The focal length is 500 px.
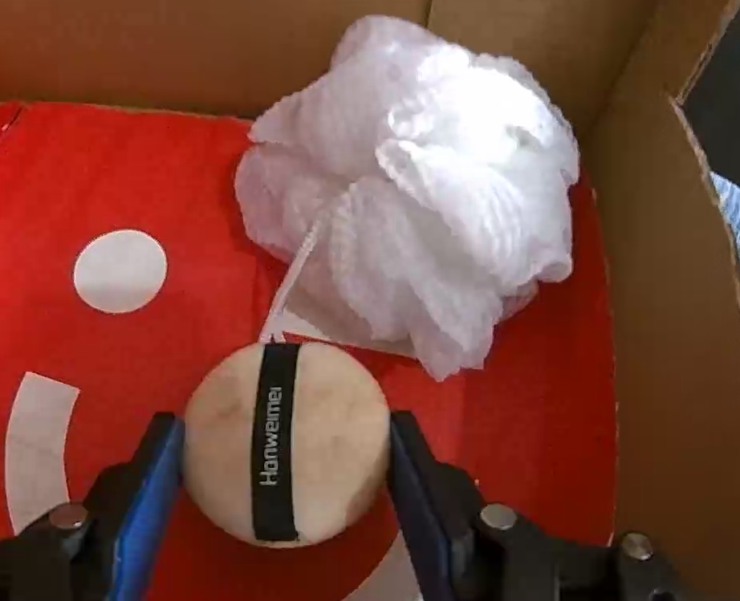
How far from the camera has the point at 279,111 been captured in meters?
0.131

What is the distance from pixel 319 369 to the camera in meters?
0.116

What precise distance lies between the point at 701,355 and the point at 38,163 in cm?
22.3

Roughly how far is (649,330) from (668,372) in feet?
0.049

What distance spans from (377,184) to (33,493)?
0.400 ft

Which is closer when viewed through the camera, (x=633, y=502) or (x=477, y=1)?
(x=633, y=502)

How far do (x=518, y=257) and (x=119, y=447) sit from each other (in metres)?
0.113

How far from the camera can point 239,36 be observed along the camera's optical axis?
0.479 ft

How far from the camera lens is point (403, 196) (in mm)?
107

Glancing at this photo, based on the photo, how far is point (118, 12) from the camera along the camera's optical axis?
13.6 centimetres

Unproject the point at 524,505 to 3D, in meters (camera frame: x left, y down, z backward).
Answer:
(-0.045, 0.056, -0.124)

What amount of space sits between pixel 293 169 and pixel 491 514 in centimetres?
9.6

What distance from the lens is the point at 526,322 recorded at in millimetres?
153

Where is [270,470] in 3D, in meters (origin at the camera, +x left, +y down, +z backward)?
(0.021, 0.038, -0.102)

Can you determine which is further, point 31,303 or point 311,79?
point 311,79

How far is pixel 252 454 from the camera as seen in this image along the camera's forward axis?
10.3 centimetres

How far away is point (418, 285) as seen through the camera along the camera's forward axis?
0.114 m

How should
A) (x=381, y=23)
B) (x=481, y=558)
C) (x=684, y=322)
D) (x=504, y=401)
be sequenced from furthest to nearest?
(x=504, y=401) > (x=381, y=23) > (x=684, y=322) > (x=481, y=558)

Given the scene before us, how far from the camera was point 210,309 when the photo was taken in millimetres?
142

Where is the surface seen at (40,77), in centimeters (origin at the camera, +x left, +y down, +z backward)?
(13.7, -9.8, -16.0)

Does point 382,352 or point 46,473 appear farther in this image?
point 382,352

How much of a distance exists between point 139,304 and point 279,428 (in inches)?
2.55

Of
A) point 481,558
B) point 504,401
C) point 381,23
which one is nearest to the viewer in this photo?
point 481,558
